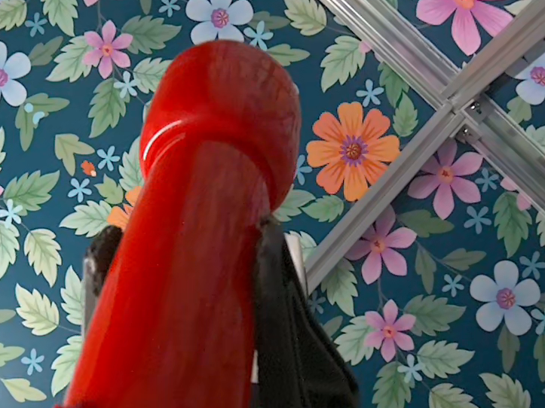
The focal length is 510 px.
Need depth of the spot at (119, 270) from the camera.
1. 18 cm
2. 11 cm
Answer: 2.
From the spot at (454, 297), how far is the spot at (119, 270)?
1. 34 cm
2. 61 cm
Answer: 2.
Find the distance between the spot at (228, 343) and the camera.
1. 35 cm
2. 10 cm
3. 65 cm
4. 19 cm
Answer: 2.
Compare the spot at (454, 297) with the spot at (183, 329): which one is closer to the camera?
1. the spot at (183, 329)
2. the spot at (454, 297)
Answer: 1.
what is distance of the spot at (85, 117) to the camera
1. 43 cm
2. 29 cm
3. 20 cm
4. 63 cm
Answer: 4.
